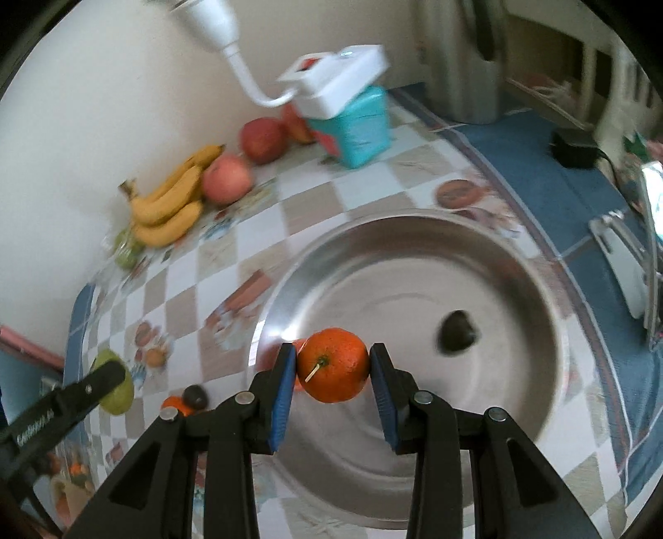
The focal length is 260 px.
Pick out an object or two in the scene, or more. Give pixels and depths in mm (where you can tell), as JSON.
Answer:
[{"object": "steel bowl", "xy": [518, 257], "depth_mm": 142}, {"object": "wall", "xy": [83, 104]}, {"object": "orange", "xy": [332, 365], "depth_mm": 109}]

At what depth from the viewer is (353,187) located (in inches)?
10.31

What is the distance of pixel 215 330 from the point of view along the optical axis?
0.24m

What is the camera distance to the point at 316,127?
0.25 m

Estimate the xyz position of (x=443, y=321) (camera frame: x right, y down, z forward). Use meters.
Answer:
(0.085, 0.027, 0.177)

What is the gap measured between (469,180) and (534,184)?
0.259ft

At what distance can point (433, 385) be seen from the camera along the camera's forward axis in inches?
6.30

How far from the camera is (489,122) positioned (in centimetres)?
24.3

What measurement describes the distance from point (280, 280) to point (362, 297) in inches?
2.65

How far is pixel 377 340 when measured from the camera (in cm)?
18.8

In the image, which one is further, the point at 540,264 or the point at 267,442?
the point at 540,264

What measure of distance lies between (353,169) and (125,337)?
1.381 feet

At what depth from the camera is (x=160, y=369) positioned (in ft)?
0.83

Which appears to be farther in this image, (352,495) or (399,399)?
(352,495)

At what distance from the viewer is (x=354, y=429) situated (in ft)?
0.54

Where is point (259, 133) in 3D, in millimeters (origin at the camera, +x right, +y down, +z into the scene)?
(-100, -215, 304)

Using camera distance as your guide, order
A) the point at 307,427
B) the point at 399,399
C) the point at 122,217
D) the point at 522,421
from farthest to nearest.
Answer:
the point at 122,217
the point at 307,427
the point at 522,421
the point at 399,399

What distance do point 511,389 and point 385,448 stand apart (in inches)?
3.91
